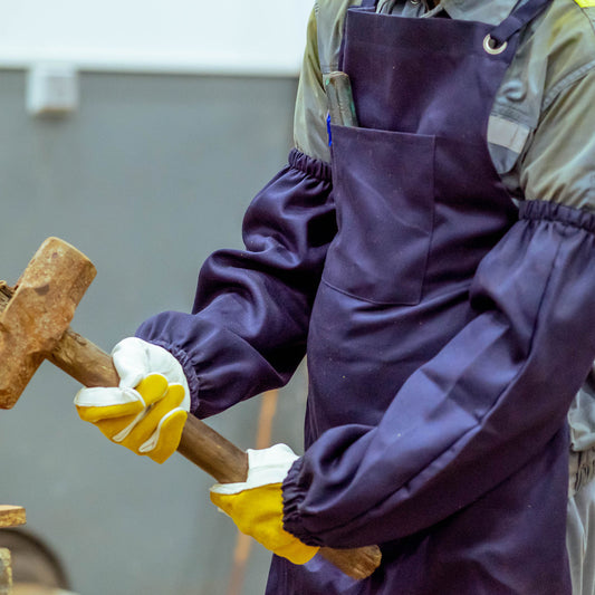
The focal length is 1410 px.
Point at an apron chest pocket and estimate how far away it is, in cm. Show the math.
Position in the image: (381, 213)
Opposite edges: (378, 303), (383, 131)
Apparent size = √((383 − 378)² + (303 − 131)²) = 172 px
Real size ≈ 18.9 cm
Distance from the camera = focal length × real size / apparent size = 1410 × 18.9 / 172 = 154.9 cm
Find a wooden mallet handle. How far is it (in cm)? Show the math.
Position in the image: (193, 441)
Opposite edges: (59, 341), (372, 570)
Apparent size = √((372 − 59)² + (570 − 341)²) = 388 px
Real size ≈ 43.9 cm
Distance from the camera = focal length × real size / apparent size = 1410 × 43.9 / 388 = 159.5 cm
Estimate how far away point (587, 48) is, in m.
1.428
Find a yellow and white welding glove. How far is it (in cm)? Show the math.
Position in the image: (141, 401)
Opposite edges: (138, 338), (143, 454)
Apparent size = √((143 − 138)² + (454 − 338)²) = 116 px
Real size ≈ 12.9 cm
Distance from the camera = focal length × real size / apparent size = 1410 × 12.9 / 116 = 156.8 cm
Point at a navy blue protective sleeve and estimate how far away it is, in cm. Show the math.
Position in the image: (255, 295)
Opposite edges: (192, 411), (324, 163)
Apparent size = √((324 − 192)² + (411 − 163)²) = 281 px
Real size ≈ 34.5 cm
Distance from the camera = focal length × real size / apparent size = 1410 × 34.5 / 281 = 173.1 cm
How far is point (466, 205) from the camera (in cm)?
151.7
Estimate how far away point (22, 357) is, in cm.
148.9
